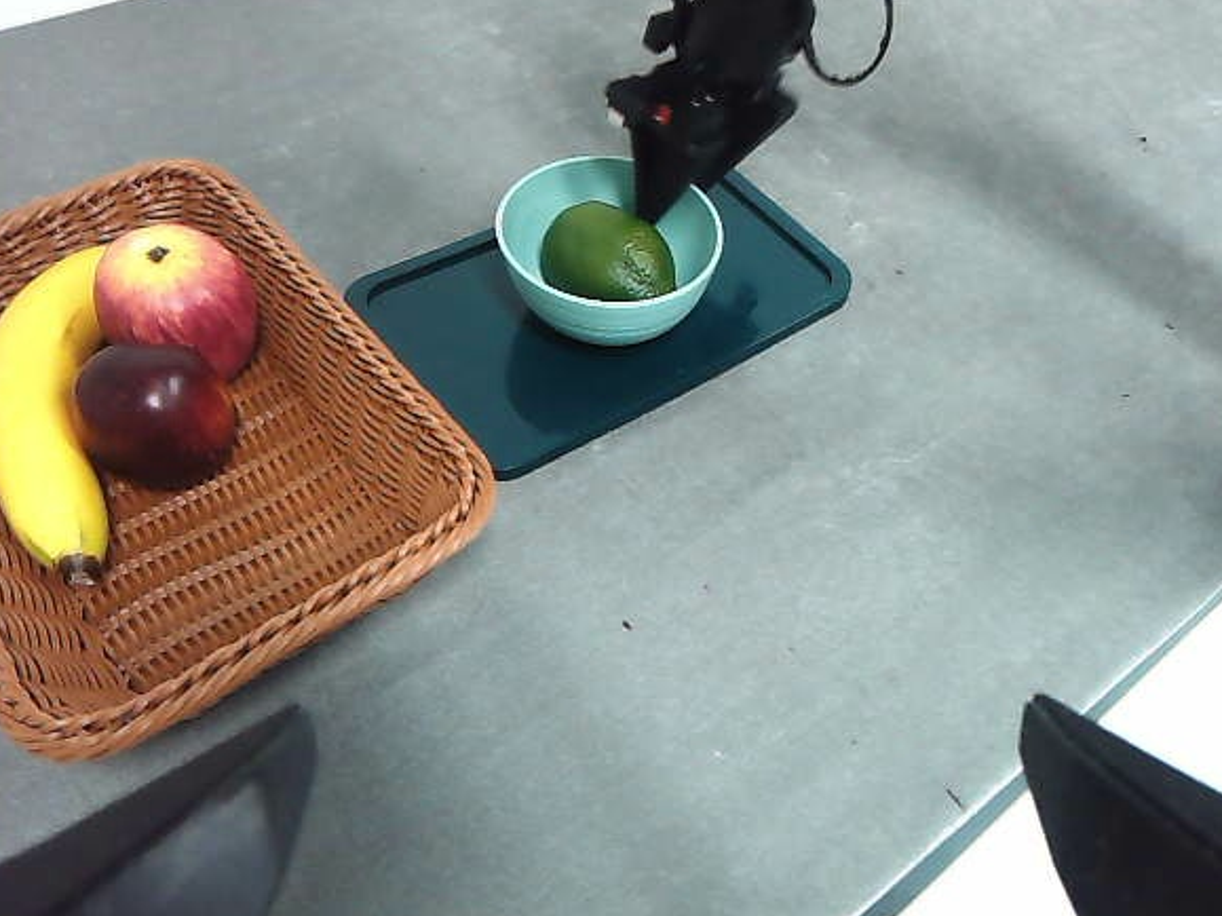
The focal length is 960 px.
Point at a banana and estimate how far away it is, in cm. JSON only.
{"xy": [34, 431], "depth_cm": 41.1}
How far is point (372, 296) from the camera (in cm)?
54.3
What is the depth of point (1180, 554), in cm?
48.8
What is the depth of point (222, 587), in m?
0.422
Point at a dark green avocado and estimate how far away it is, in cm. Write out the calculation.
Position in the image: (606, 252)
Edges: (541, 251), (670, 251)
Apparent size = 670 − 541 = 129 px
True size ≈ 7.0 cm
Distance = focal length × true size ÷ apparent size = 960 × 7.0 ÷ 129 = 52.1 cm
